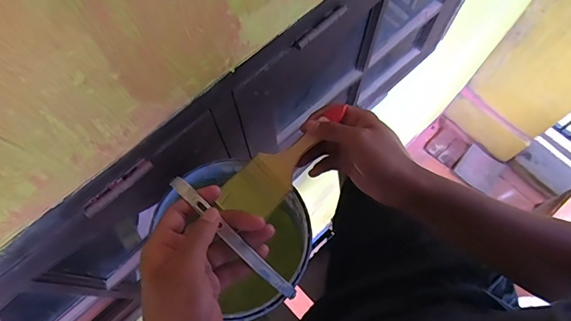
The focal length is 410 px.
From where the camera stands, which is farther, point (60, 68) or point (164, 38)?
point (164, 38)

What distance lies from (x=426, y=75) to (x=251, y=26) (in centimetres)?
201.8

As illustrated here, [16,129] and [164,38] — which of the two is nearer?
[16,129]

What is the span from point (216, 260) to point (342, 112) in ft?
0.699

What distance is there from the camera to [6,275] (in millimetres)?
418

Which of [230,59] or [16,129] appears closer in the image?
[16,129]

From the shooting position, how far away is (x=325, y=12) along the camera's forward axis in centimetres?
49.8

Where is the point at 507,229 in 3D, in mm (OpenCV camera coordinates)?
(221, 68, 406)

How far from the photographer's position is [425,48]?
97.0 centimetres

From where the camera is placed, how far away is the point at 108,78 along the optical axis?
31.4 centimetres

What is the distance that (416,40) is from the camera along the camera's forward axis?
3.030ft

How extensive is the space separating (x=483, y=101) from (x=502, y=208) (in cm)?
209.1

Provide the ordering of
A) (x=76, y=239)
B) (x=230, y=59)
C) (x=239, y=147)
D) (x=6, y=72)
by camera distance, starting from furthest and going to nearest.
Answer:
1. (x=239, y=147)
2. (x=76, y=239)
3. (x=230, y=59)
4. (x=6, y=72)

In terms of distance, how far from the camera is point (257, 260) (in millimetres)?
371

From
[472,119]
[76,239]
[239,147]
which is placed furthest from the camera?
[472,119]

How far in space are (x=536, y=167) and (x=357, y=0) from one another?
2.392 meters

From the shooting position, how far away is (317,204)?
4.411 ft

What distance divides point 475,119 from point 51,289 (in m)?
2.323

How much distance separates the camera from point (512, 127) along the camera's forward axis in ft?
7.288

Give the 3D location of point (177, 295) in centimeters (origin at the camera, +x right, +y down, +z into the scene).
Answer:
(-7.9, 9.9, 29.9)

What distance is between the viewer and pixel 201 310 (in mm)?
304

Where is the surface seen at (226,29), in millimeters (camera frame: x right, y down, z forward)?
(-54, -120, 377)

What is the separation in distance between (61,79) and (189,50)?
0.113 metres
